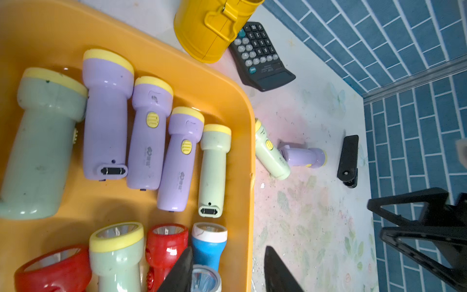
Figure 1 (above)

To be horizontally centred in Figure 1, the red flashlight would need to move right.
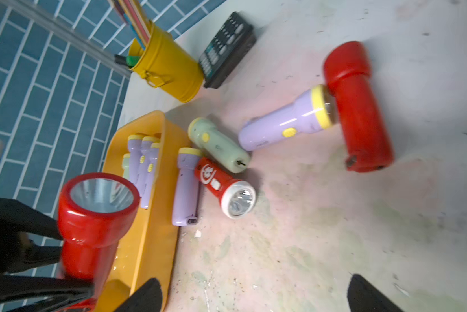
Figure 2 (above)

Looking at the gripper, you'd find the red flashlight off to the left in this shot.
